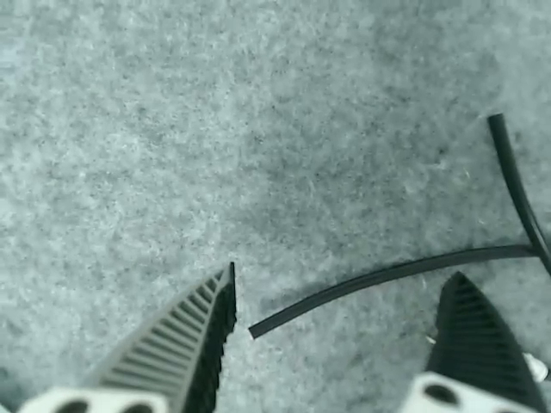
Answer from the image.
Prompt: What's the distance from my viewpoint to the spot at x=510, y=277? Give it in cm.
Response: 16.0cm

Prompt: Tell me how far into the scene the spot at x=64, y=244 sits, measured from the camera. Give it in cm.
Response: 14.7cm

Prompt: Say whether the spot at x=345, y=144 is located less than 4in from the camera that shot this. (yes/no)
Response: no

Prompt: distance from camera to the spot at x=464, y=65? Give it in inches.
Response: 5.7in

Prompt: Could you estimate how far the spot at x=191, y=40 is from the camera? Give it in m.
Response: 0.137m

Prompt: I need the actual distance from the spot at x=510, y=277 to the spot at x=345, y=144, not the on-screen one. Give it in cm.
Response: 8.8cm

